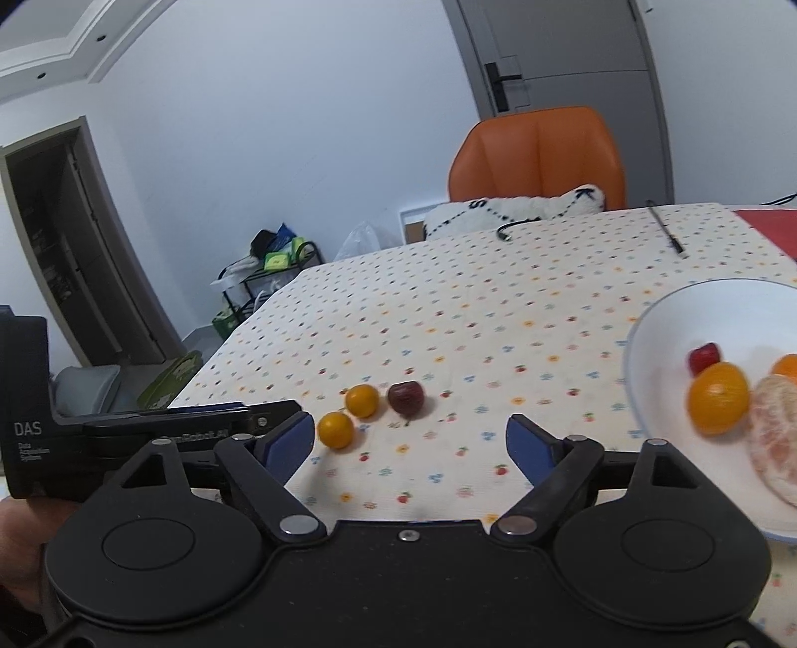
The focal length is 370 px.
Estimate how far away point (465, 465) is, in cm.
20.2
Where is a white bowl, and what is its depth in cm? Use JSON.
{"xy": [648, 319], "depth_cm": 19.9}
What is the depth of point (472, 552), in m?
0.051
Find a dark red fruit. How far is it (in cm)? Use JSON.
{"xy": [406, 397], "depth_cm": 24.3}
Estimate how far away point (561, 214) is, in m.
0.764
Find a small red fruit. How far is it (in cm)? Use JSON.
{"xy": [704, 355], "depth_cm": 16.9}
